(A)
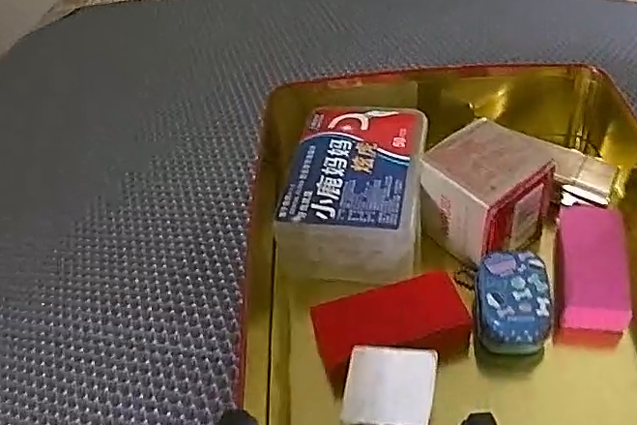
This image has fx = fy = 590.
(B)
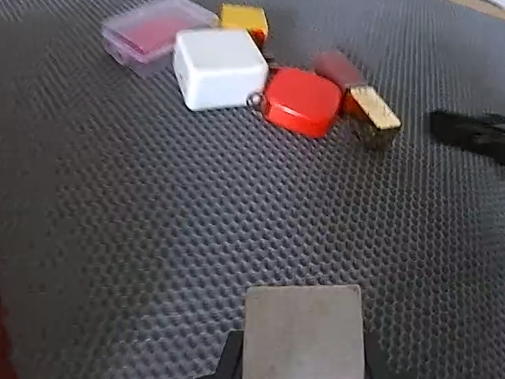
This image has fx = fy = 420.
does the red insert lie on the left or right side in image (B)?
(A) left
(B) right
(A) left

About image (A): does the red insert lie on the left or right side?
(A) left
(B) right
(B) right

